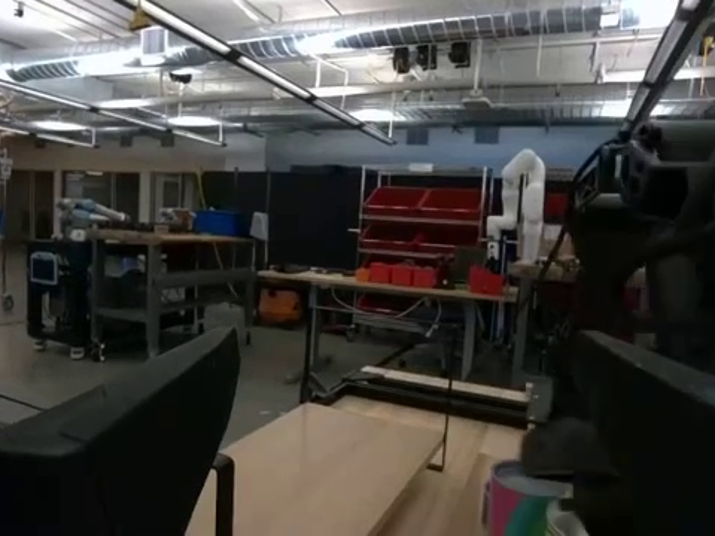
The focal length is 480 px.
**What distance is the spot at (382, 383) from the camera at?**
That's 0.88 m.

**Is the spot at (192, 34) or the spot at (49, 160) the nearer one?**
That would be the spot at (192, 34).

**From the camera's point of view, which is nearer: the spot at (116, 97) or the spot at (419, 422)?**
the spot at (419, 422)

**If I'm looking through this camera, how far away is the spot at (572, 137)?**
About 4.57 m from the camera.

